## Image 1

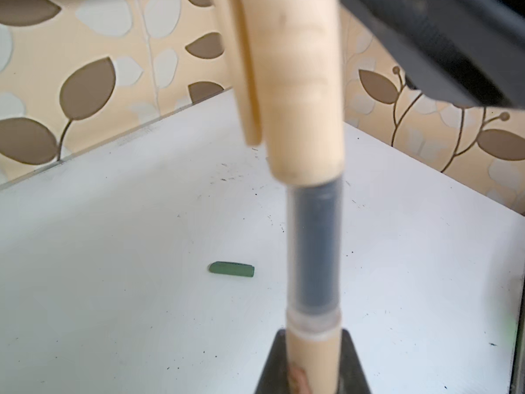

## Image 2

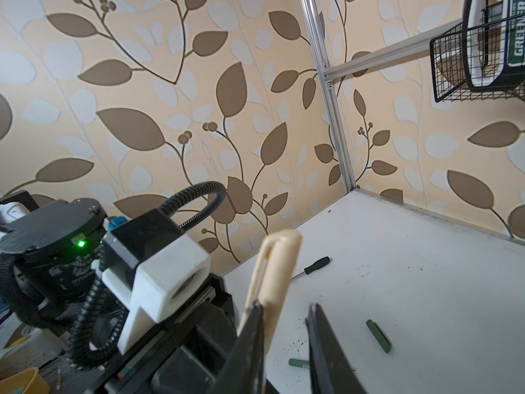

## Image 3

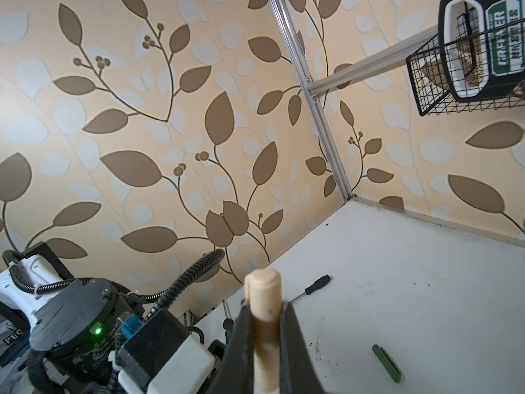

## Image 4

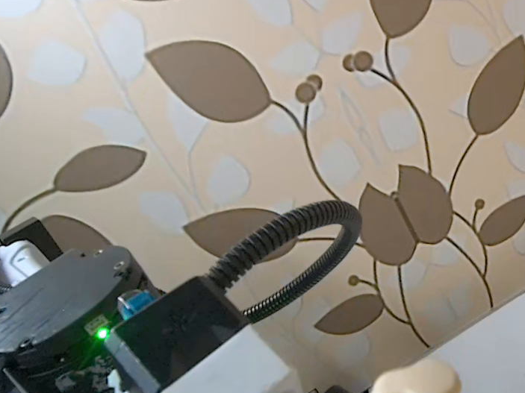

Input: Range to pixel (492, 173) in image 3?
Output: roughly 44.3cm
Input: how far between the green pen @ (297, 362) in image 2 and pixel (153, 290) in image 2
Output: roughly 40.7cm
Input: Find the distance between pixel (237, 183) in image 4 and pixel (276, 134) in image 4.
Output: roughly 8.5cm
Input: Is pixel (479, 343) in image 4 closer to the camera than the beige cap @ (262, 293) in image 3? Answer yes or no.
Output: no
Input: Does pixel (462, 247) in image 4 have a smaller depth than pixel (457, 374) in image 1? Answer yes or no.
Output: no
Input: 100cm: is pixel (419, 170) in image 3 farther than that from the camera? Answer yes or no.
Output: no
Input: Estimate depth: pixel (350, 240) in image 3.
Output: roughly 68.3cm
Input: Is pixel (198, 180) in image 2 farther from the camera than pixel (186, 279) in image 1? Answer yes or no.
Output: yes
